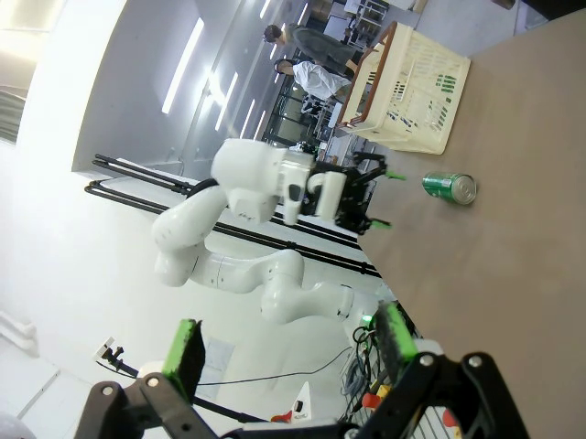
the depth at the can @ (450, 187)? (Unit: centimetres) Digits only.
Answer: 51.4
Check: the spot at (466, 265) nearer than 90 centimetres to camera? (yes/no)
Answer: Yes.
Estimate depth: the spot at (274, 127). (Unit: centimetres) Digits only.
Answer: 569.9
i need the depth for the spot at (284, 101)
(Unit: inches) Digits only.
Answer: 220.0
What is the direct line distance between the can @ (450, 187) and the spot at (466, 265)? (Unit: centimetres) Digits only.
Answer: 13.4
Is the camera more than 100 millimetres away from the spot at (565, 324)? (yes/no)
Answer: Yes.
